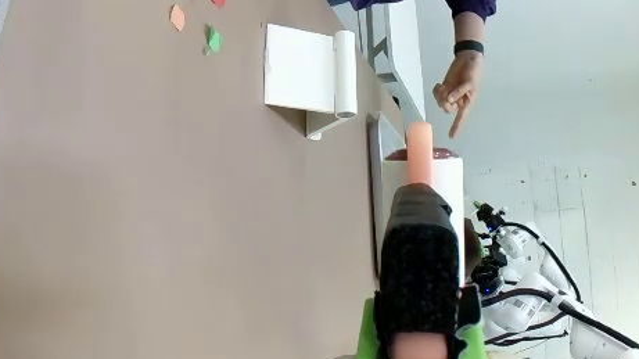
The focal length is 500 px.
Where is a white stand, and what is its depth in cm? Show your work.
Pixel: (308, 65)
Edge pixels: (265, 82), (355, 82)
Size in pixels = 355 - 265 = 90 px
True size ≈ 10.7 cm
Distance from the camera = focal length × true size / size in pixels = 500 × 10.7 / 90 = 59.4 cm
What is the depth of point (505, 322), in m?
1.32
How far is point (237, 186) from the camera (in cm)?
47.6
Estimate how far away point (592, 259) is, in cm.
372.0
